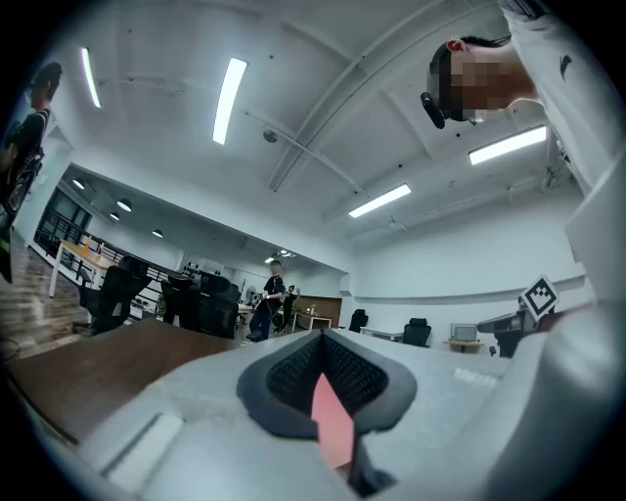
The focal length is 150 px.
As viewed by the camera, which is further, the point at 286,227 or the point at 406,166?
the point at 286,227

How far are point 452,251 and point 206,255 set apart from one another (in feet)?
20.163

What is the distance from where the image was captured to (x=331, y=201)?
326.8cm

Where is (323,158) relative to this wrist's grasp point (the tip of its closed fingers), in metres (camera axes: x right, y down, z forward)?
(0.125, -1.603, 2.059)

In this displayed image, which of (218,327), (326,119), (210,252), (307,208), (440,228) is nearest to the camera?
(218,327)

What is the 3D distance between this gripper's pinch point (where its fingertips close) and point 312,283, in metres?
5.394

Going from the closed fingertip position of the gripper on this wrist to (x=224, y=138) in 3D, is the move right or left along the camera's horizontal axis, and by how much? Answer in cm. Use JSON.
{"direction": "left", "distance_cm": 120.6}

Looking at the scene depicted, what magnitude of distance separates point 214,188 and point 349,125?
2.582m

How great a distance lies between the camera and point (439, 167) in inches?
66.38

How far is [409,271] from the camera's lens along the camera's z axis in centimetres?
277.4

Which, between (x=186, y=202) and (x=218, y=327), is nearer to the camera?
(x=218, y=327)

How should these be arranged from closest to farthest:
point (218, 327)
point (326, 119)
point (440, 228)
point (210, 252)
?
point (218, 327) → point (326, 119) → point (440, 228) → point (210, 252)

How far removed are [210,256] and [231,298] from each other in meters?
3.993

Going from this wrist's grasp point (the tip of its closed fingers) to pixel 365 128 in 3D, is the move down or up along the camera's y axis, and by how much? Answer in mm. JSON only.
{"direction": "up", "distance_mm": 1787}

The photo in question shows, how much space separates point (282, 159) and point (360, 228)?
248.1 centimetres

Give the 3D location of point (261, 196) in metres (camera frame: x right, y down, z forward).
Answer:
(-1.137, -1.200, 2.920)

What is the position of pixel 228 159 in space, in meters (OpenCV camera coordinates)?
(-1.786, -1.930, 2.479)

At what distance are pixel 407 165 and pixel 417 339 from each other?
3022 mm

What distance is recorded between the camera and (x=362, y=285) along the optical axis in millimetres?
3676

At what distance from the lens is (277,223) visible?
9.941 feet

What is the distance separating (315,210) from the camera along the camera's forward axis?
3.661 m

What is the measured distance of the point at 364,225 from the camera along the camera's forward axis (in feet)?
11.913

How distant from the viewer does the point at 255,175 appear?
2869mm

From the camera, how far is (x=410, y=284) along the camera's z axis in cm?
268.5

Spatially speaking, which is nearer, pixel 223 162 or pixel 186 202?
pixel 186 202

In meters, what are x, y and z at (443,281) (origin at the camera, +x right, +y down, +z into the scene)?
(2.329, 0.524, 2.151)

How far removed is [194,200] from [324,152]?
8.068ft
